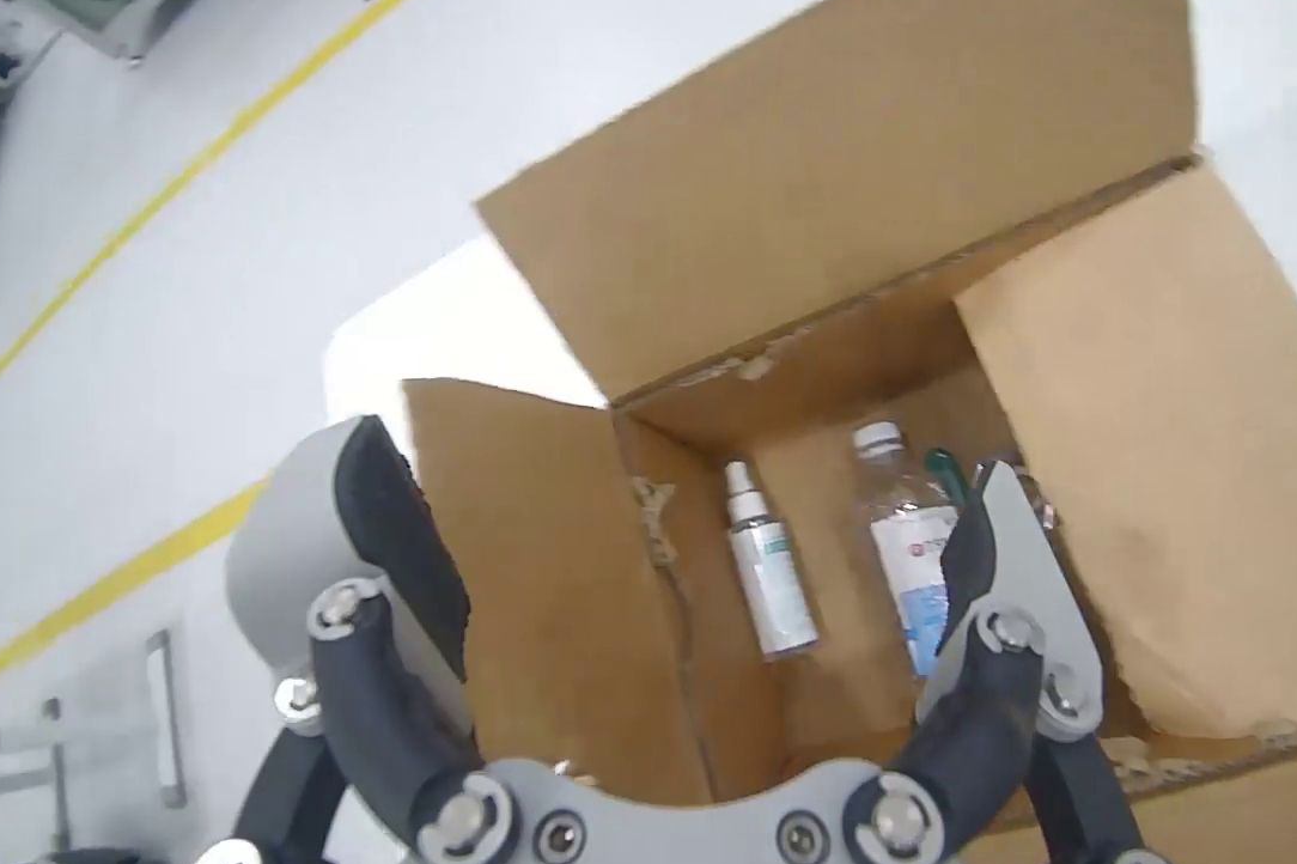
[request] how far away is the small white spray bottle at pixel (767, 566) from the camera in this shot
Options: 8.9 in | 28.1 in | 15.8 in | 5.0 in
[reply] 15.8 in
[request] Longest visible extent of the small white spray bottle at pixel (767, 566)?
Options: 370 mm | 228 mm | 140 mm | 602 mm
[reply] 140 mm
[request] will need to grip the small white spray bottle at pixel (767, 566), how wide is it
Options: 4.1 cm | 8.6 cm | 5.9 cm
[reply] 4.1 cm
